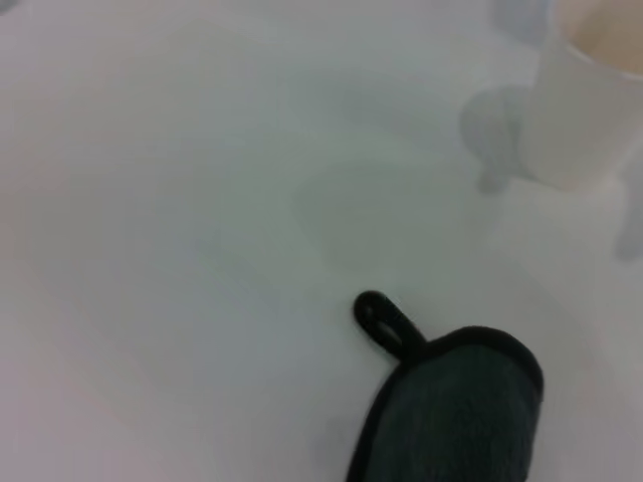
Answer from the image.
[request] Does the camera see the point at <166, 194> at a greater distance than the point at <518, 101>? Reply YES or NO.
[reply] NO
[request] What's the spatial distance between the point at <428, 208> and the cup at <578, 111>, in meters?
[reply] 0.078 meters
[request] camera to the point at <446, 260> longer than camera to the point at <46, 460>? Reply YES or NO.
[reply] YES
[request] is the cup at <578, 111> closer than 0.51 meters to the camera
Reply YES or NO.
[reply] YES
